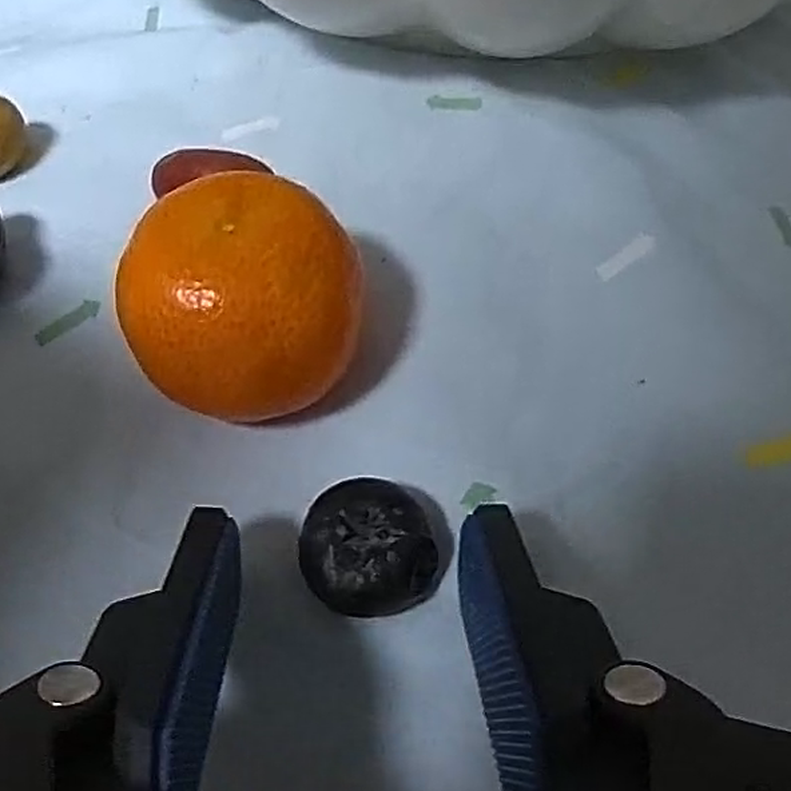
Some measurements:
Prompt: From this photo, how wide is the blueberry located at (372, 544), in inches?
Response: Best guess: 0.9 inches.

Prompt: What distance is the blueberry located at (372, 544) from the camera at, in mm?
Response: It's 120 millimeters away.

